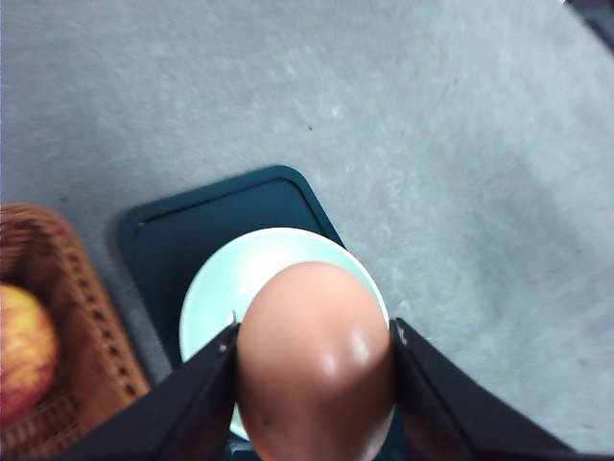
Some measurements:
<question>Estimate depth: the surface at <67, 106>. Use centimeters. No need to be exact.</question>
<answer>36</answer>
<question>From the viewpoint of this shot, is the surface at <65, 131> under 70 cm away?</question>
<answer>Yes</answer>
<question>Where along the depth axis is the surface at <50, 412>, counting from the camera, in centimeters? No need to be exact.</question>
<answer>26</answer>
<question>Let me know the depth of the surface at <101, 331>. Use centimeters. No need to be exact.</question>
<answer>24</answer>
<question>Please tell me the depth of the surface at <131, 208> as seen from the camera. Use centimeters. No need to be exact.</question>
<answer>34</answer>
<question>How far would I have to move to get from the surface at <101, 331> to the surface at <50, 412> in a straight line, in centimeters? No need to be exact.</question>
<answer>7</answer>
